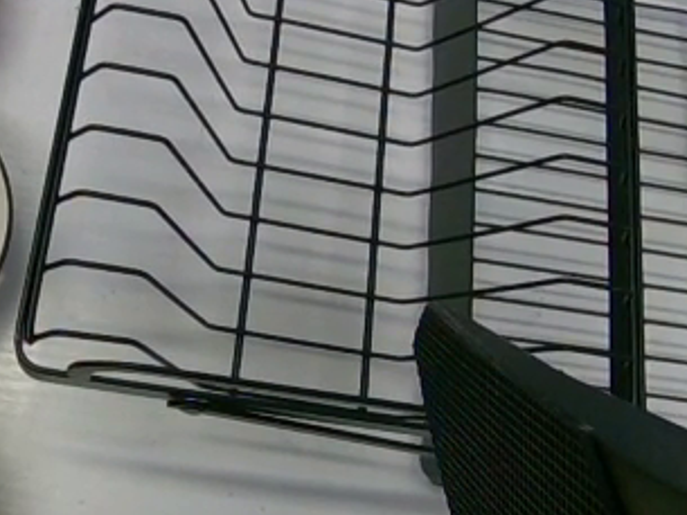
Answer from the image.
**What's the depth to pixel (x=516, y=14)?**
About 49.3 cm from the camera.

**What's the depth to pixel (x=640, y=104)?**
About 50.1 cm from the camera.

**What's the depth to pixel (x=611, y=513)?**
About 8.7 cm from the camera.

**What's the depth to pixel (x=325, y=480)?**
About 40.0 cm from the camera.

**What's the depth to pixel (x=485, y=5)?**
About 48.7 cm from the camera.

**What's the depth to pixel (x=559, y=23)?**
About 50.0 cm from the camera.

